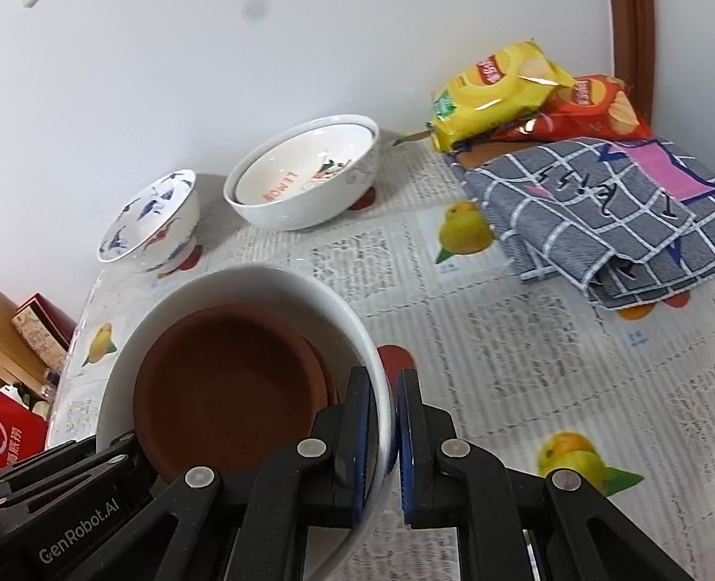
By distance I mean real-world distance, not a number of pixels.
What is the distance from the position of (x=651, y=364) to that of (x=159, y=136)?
632mm

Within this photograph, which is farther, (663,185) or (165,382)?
(663,185)

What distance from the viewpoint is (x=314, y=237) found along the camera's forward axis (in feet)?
1.249

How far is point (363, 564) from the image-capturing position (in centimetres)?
17.7

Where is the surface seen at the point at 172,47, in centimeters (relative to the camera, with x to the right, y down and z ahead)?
(-25.5, -32.2, 35.3)

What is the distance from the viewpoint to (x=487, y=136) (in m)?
0.390

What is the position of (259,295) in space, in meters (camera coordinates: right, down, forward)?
(-0.037, 0.002, 0.133)

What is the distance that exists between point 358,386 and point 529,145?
39.7cm

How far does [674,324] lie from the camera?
19.6 centimetres

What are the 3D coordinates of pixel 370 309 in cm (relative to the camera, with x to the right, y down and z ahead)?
(1.1, 1.6, 30.3)

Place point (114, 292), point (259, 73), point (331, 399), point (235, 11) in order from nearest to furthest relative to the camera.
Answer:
1. point (331, 399)
2. point (235, 11)
3. point (259, 73)
4. point (114, 292)

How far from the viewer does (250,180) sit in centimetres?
43.4

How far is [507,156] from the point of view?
0.312 m

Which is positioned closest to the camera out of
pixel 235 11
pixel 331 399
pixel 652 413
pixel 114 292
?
pixel 331 399

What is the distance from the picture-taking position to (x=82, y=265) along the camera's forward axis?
57.9 cm

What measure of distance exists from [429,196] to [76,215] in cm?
61.1

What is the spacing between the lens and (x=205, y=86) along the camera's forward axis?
405 millimetres

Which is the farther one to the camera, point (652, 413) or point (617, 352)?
point (617, 352)

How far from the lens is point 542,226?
228 millimetres

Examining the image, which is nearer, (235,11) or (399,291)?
(399,291)

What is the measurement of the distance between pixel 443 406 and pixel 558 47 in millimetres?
529

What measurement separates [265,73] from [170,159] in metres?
0.196

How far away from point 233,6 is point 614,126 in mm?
479
